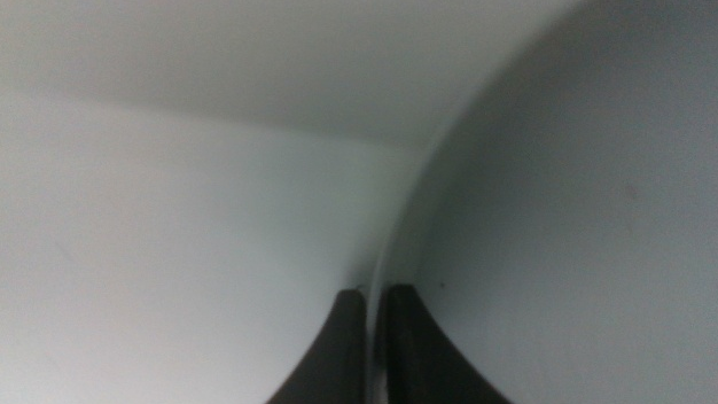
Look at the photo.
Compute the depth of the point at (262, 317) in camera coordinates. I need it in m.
About 0.129 m.
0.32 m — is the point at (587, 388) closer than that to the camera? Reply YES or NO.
YES.
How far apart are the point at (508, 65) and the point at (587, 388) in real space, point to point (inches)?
About 3.5 in.
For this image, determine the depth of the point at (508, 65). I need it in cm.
About 11.9 cm.
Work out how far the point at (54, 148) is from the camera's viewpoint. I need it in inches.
About 4.3 in.
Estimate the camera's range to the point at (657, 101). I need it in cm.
About 12.5 cm.
